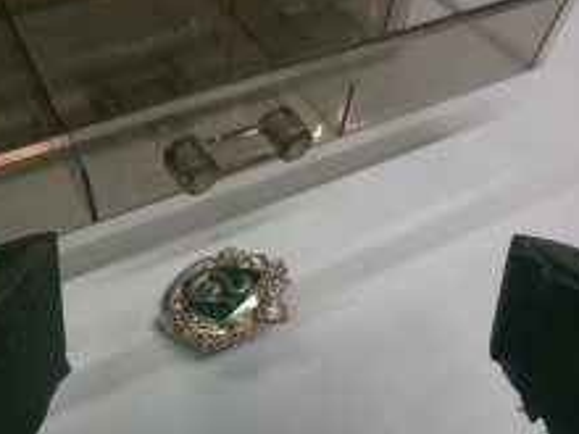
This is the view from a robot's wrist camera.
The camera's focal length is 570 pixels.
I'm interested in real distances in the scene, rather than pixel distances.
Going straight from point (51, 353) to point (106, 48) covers 12.1 cm.
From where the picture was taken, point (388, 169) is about 20.8 cm away.
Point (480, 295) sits 17.3 cm from the camera.
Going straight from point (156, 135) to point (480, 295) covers 10.6 cm.
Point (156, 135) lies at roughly 12.7 cm from the camera.
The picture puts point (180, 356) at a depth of 15.1 cm.
